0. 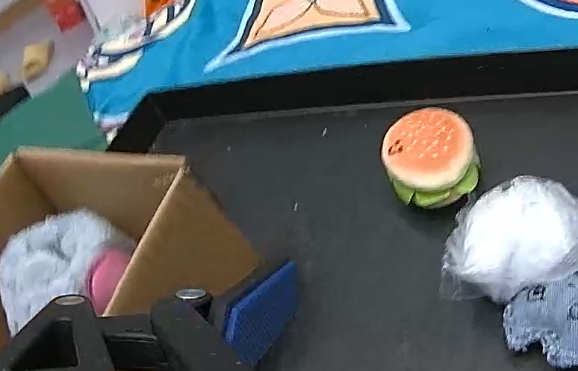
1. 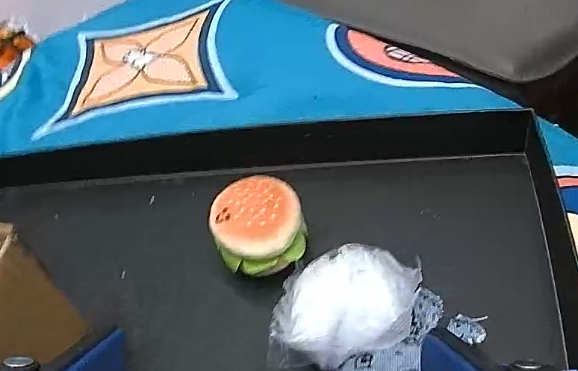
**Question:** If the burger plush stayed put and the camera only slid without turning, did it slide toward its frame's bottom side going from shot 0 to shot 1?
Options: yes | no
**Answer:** no

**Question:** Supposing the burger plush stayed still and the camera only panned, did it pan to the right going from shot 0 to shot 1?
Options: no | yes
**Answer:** yes

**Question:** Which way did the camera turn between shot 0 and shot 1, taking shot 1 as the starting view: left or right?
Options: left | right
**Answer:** left

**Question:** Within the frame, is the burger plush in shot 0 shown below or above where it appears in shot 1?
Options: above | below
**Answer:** above

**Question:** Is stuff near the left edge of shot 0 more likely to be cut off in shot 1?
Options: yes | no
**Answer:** yes

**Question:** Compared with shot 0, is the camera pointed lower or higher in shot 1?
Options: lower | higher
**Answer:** higher

